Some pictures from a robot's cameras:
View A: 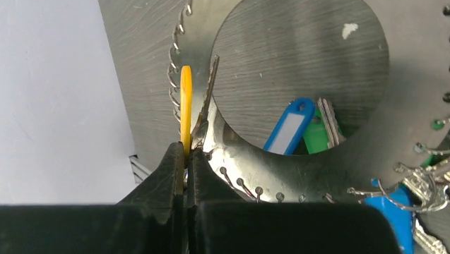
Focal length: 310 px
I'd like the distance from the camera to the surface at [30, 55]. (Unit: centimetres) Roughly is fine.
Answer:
About 64 cm
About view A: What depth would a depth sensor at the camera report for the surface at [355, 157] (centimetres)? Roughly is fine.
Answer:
About 15 cm
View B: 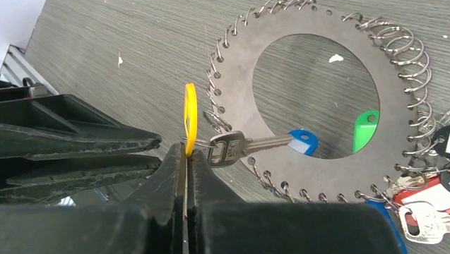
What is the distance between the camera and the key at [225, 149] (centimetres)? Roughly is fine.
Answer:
About 17 cm
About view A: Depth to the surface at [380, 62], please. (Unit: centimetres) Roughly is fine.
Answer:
About 16 cm
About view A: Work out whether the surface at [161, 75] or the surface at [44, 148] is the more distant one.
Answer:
The surface at [44, 148]
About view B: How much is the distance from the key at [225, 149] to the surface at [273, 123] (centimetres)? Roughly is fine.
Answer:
About 11 cm
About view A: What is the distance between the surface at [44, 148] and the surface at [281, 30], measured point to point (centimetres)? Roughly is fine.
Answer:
About 66 cm
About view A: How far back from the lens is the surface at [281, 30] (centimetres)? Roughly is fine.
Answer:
About 21 cm
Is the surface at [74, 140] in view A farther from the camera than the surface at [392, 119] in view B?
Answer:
Yes
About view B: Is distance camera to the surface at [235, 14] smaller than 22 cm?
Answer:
No
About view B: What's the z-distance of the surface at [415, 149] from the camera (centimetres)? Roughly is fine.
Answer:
About 21 cm
